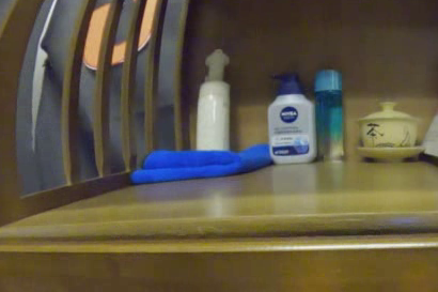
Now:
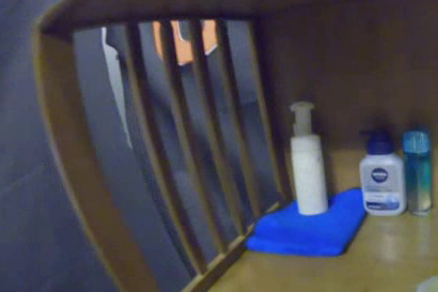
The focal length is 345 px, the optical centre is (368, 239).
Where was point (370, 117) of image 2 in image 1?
[281, 72]
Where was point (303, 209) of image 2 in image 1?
[201, 148]
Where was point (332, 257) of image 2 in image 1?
[227, 177]
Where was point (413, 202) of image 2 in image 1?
[325, 150]
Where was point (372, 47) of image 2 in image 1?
[291, 12]
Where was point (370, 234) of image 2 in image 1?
[273, 169]
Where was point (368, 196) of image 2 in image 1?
[275, 140]
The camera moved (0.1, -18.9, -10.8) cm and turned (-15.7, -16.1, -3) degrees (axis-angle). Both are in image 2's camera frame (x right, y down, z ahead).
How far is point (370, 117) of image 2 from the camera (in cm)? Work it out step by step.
Same point in image 1: (281, 72)
Lens distortion: too large to triangulate
Depth ~ 46.1 cm
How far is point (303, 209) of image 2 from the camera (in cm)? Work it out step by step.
Same point in image 1: (201, 148)
Lens distortion: too large to triangulate
Depth ~ 49.8 cm
